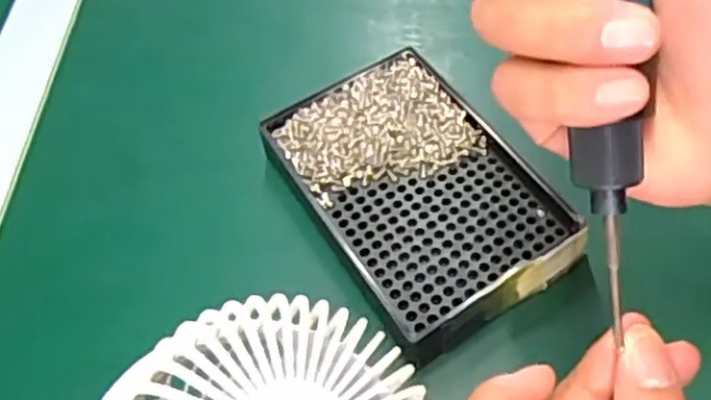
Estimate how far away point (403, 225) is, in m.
0.322
